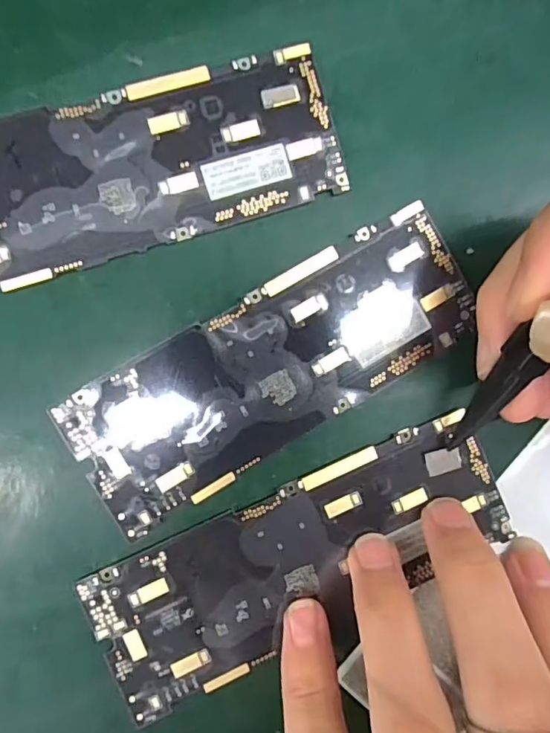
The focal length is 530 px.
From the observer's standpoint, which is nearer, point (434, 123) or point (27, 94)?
point (27, 94)

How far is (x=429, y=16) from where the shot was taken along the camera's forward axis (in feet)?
0.539

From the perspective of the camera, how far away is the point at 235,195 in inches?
6.07

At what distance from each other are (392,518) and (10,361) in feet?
0.398

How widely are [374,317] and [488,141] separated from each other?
0.070m

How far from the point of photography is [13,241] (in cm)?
14.6

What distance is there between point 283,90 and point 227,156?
26 mm

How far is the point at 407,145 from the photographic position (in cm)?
16.7

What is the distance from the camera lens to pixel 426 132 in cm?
16.8

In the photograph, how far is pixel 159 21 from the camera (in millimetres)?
151

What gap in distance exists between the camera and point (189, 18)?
15.2 centimetres

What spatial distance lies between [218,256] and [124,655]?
0.386 ft

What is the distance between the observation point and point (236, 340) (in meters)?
0.154

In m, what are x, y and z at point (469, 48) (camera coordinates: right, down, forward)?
(0.062, -0.101, 0.168)

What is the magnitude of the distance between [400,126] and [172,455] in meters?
0.124

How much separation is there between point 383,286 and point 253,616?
0.105m

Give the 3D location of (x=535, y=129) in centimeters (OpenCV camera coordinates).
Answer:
(8.4, -7.7, 17.0)

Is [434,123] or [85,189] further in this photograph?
[434,123]

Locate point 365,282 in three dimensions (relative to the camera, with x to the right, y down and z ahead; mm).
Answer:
(27, -26, 159)

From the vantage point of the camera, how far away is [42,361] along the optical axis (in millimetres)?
150
